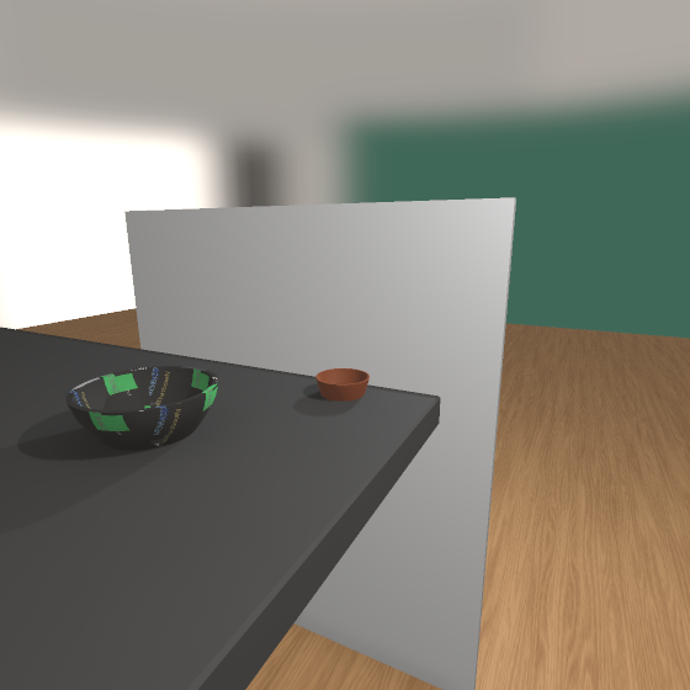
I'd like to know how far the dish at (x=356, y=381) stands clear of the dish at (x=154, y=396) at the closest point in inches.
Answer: 3.6
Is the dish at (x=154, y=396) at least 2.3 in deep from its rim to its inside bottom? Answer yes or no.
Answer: no
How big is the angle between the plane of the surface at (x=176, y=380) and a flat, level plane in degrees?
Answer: 69
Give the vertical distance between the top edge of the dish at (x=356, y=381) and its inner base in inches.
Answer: 0.5
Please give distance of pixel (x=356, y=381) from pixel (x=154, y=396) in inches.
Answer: 7.2
